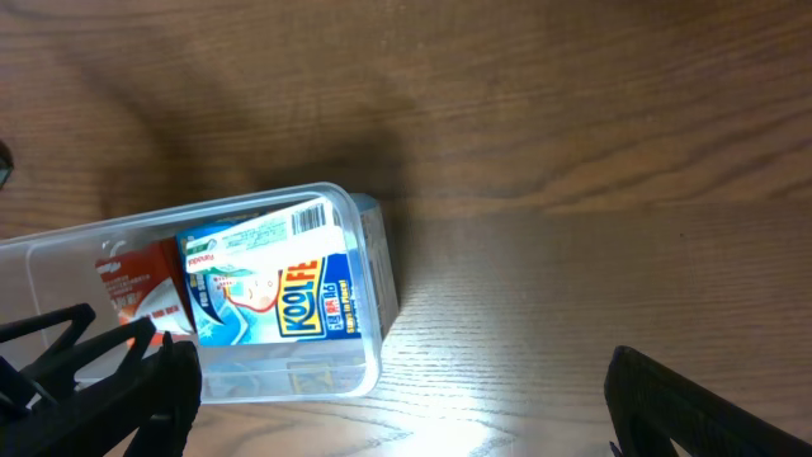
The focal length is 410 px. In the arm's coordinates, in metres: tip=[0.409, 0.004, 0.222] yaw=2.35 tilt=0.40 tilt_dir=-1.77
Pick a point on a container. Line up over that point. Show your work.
Container: at (302, 370)
Where the gripper would land: (471, 243)
Offset right in the image ≈ -0.124 m
Offset up in the image ≈ -0.098 m
Image right, in the arm's axes = (cos(yaw), sin(yaw)) = (cos(2.35), sin(2.35)) = (-0.703, 0.711)
Image up, in the arm's axes = (-sin(yaw), cos(yaw)) = (-0.711, -0.703)
Move = offset right × image right + offset up × image up = -0.124 × (-0.703, 0.711) + (-0.098) × (-0.711, -0.703) = (0.157, -0.019) m
Target = tip + move = (0.409, 0.004) + (0.157, -0.019) = (0.566, -0.015) m
Length of the move = √(0.157² + (-0.019)²) = 0.158 m
Lined up already (within 0.02 m)? 0.158 ≥ 0.02, so no
